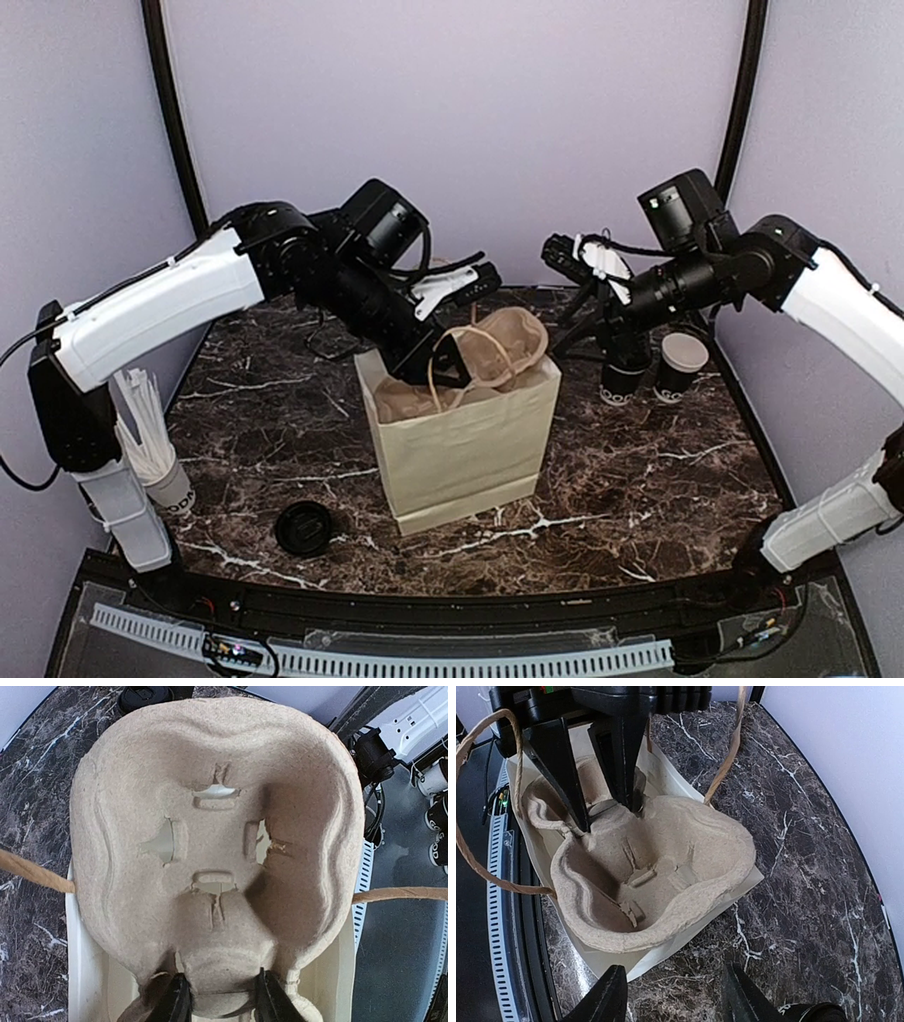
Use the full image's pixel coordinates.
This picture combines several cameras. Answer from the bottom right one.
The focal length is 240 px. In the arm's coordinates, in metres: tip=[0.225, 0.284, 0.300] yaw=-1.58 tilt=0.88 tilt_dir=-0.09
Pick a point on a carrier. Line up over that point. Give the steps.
Carrier: at (659, 875)
Spot straight below the gripper: (659, 963)
Offset right in the picture ≈ -0.006 m
Offset up in the picture ≈ 0.066 m
Picture right, in the arm's axes = (cos(yaw), sin(yaw)) = (cos(-1.58), sin(-1.58)) = (-0.009, -1.000)
Picture up, in the arm's axes = (-sin(yaw), cos(yaw)) = (1.000, -0.009)
Move = offset right * picture right + offset up * picture up = -0.006 * (-0.009, -1.000) + 0.066 * (1.000, -0.009) = (0.066, 0.005) m
Goal = tip + move = (0.225, 0.284) + (0.066, 0.005) = (0.291, 0.289) m
Length of the move = sqrt(0.066^2 + 0.005^2) = 0.066 m
Lined up to begin with (within 0.02 m)? 0.066 >= 0.02, so no
